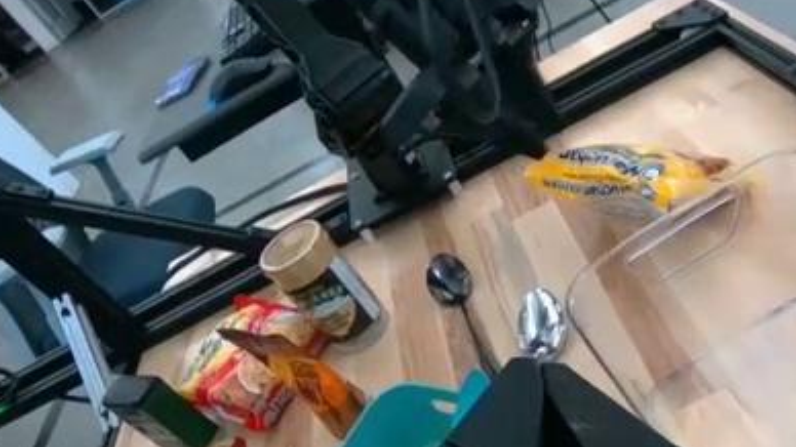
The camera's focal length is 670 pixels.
The horizontal offset in the image from the tool tip to the metal spoon near (x=544, y=324) is 3.7 centimeters right.
Along the gripper's pointing direction, the ramen packet near (x=630, y=179) lies ahead of the fingertips by 37.1 centimeters.
I need to move sideways to line up with the ramen packet near (x=630, y=179), and the move is 9.6 centimeters right.
